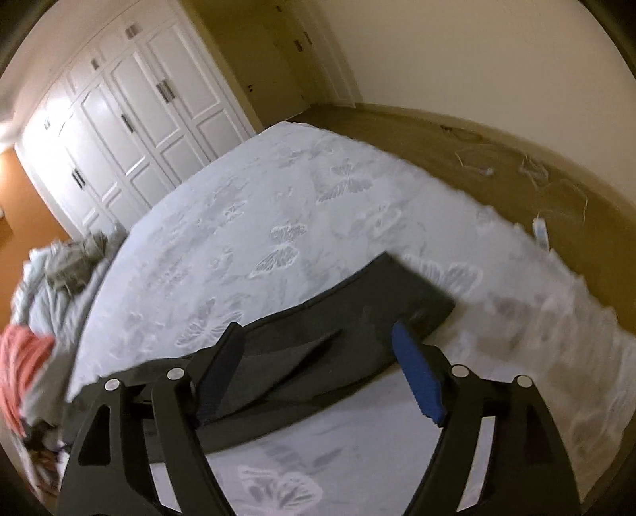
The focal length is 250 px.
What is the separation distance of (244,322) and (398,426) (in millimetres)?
227

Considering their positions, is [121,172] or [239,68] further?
[239,68]

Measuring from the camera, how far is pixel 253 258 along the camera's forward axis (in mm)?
397

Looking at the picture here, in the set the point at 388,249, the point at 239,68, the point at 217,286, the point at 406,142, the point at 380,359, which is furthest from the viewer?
the point at 239,68

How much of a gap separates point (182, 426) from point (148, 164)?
7.968ft

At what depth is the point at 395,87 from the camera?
169.5cm

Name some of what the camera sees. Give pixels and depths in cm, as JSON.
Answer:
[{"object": "mattress", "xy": [301, 198], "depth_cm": 47.5}]

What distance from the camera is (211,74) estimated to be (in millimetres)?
1469

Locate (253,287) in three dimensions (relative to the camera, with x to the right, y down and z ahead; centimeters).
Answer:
(-9.4, 4.4, 34.7)

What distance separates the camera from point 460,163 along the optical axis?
3.432ft

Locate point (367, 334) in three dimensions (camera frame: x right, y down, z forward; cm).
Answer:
(4.7, 7.3, 22.1)

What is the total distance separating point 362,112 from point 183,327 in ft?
8.944

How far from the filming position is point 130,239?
1151 mm

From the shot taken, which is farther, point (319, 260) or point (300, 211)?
point (300, 211)

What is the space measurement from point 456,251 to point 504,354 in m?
0.131

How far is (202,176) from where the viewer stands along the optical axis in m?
1.189

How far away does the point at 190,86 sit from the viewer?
57.81 inches

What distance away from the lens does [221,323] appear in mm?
322
